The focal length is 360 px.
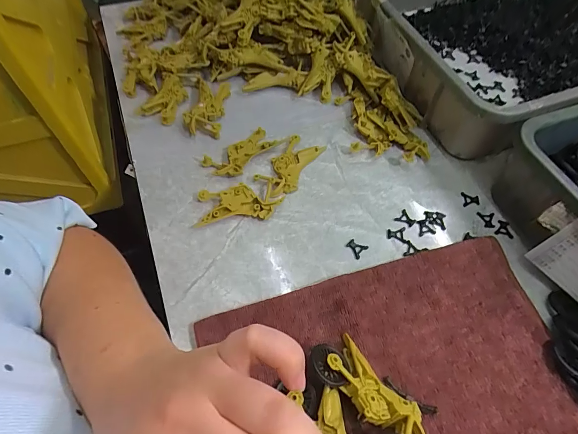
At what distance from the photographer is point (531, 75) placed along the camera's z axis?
0.555m

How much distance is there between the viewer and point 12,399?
7.01 inches

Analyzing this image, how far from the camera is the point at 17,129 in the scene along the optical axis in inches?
15.93

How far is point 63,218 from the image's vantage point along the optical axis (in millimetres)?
313

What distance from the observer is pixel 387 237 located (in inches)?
16.49

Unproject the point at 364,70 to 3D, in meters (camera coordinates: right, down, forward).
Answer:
(0.107, -0.208, 0.511)

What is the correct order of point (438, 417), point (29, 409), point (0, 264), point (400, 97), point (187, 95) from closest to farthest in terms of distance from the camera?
point (29, 409) < point (0, 264) < point (438, 417) < point (400, 97) < point (187, 95)

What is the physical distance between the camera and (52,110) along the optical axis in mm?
398

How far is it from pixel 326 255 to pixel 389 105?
22.9 centimetres

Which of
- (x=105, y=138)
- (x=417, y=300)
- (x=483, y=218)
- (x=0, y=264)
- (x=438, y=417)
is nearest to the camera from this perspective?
(x=0, y=264)

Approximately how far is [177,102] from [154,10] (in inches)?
10.53

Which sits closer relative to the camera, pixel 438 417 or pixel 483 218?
pixel 438 417

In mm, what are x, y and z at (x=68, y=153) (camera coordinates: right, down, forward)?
(-280, -80, 454)

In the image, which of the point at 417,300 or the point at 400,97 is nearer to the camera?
the point at 417,300

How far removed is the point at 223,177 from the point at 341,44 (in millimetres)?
264

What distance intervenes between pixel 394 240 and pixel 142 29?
1.815ft

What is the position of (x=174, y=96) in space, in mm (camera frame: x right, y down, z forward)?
(-168, -176, 524)

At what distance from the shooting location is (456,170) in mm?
472

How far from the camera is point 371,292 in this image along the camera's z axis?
0.375 meters

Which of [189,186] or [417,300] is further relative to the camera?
[189,186]

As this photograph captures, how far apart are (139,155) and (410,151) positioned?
0.359m

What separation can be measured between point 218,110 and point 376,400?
41.5 centimetres

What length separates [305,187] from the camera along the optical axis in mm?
455
